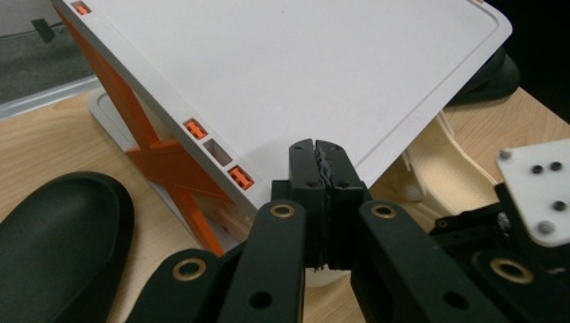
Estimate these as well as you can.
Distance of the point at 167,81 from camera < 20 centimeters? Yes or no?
Yes.
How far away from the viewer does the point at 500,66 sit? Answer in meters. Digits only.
0.419
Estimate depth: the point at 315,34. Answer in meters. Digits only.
0.160
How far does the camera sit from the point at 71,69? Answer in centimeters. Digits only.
117.9
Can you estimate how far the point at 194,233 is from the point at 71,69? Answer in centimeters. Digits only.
130.6
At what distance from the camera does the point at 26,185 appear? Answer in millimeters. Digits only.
250
